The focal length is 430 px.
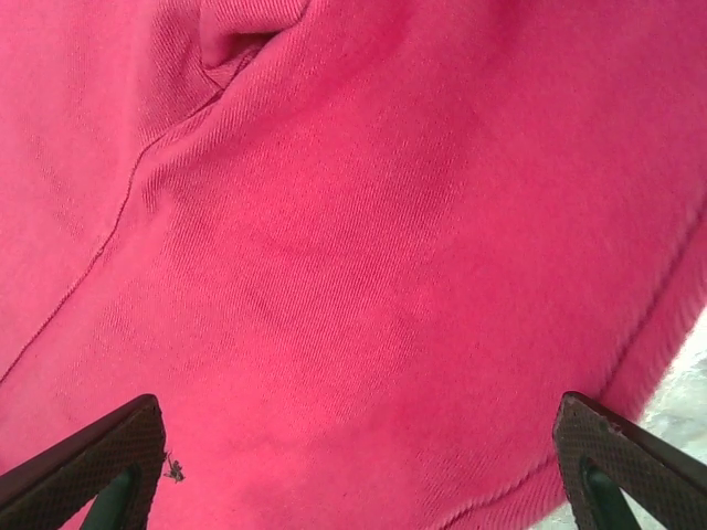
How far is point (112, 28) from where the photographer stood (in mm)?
199

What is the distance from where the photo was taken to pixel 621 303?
0.148 metres

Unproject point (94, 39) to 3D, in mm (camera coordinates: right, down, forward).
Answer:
(-123, -110, 204)

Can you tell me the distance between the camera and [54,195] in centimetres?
22.4

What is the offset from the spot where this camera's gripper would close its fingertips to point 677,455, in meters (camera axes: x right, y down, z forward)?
(0.048, -0.005, -0.031)

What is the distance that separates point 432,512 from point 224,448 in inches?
4.12

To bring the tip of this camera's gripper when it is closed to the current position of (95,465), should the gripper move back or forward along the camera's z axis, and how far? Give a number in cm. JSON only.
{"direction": "back", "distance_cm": 2.4}

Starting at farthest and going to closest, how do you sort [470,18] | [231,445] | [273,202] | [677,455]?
[231,445] > [273,202] > [470,18] > [677,455]

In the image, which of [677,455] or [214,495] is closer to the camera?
[677,455]

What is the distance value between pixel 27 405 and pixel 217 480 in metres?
0.125

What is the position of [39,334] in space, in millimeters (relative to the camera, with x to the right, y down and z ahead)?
(-176, 36, 240)

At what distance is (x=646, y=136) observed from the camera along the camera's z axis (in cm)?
14.5

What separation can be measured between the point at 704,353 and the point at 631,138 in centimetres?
8.9

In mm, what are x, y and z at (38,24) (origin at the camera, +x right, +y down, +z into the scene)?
(-154, -120, 210)

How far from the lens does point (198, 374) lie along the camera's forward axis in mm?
212

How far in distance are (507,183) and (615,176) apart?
0.036 meters

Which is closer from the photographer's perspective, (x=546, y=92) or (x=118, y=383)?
(x=546, y=92)

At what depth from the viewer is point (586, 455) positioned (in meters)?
0.083

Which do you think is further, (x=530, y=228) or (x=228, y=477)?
(x=228, y=477)

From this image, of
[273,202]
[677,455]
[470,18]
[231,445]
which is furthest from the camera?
[231,445]

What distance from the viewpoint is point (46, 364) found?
0.238 m

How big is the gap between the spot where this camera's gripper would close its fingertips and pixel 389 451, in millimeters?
111

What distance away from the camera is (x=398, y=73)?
16.8cm

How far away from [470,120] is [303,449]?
16.3 cm

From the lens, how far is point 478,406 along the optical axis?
0.177 metres

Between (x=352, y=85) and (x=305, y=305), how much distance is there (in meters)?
0.094

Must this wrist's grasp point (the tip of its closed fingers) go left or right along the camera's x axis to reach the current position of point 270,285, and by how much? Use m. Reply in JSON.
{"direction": "left", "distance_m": 0.038}
